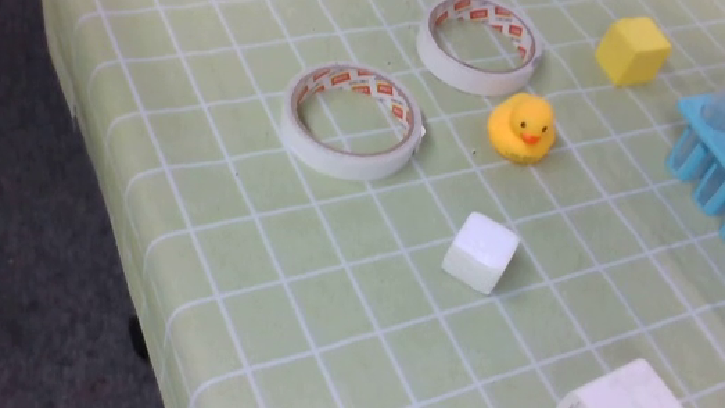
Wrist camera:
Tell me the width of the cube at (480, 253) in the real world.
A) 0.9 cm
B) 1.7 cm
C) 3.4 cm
C) 3.4 cm
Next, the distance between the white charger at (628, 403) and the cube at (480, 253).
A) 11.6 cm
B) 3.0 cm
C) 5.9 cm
A) 11.6 cm
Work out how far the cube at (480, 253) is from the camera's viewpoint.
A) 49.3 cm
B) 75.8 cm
A) 49.3 cm
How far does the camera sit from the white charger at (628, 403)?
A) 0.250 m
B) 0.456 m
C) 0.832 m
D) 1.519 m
B) 0.456 m
